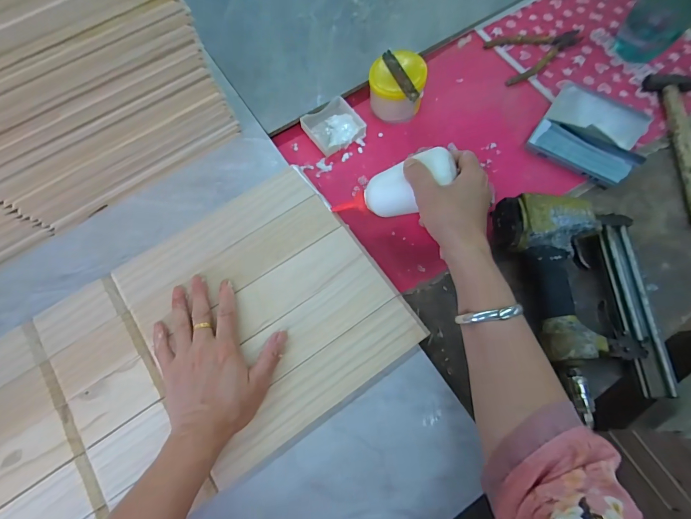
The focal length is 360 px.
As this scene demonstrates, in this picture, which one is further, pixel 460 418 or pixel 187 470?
pixel 460 418

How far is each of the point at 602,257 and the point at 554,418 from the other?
24.1 cm

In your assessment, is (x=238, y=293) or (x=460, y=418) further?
(x=238, y=293)

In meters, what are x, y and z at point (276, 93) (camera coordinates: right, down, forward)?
(-0.105, -0.253, 0.551)

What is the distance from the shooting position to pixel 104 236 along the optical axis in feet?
1.551

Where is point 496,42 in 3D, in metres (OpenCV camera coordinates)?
(0.246, -0.352, 0.589)

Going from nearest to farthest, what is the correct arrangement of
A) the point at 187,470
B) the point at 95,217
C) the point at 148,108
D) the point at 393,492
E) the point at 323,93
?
1. the point at 187,470
2. the point at 393,492
3. the point at 148,108
4. the point at 95,217
5. the point at 323,93

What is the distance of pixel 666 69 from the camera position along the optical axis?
0.566 metres

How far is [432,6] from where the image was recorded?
60.4 cm

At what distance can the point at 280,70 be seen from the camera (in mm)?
569

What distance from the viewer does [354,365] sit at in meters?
0.404

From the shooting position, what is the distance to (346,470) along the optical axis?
0.376 m

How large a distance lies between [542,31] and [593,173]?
28.7 cm

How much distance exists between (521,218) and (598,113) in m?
0.260

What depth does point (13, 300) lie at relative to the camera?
1.474 ft

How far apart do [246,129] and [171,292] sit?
255 mm

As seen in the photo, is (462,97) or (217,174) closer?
(217,174)

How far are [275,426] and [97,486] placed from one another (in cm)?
18.8

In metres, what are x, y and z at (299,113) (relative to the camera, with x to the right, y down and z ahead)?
(-0.069, -0.218, 0.540)

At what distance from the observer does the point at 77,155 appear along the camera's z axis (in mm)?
421

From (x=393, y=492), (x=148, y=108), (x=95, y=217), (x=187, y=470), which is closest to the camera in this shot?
(x=187, y=470)

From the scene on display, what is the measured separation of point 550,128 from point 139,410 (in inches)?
25.15

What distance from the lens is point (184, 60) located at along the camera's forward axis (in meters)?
0.397
